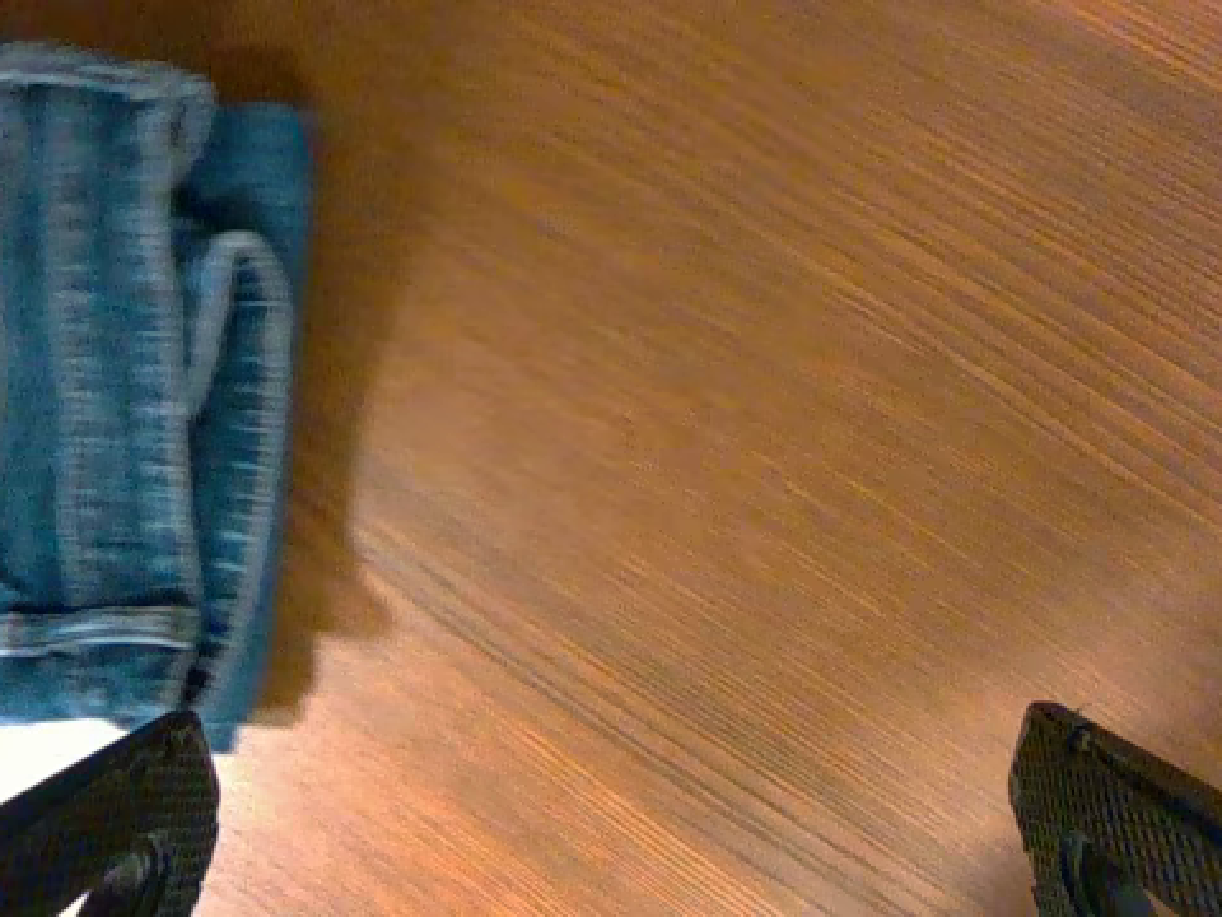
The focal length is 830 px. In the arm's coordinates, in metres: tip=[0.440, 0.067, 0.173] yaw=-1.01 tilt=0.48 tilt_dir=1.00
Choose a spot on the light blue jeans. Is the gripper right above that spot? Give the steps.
Light blue jeans: pixel (54, 212)
Where the gripper would land: (738, 551)
Error right in the image ≈ -0.206 m
Error up in the image ≈ 0.105 m
Image right, in the arm's axes = (cos(yaw), sin(yaw)) = (cos(-1.01), sin(-1.01)) = (0.532, -0.847)
Image up, in the arm's axes = (-sin(yaw), cos(yaw)) = (0.847, 0.532)
Move = error right × image right + error up × image up = -0.206 × (0.532, -0.847) + 0.105 × (0.847, 0.532) = (-0.021, 0.230) m
New position = tip + move = (0.440, 0.067) + (-0.021, 0.230) = (0.419, 0.297) m
Distance to move = √((-0.021)² + 0.230²) = 0.231 m
Lined up (within 0.02 m)? 0.231 ≥ 0.02, so no
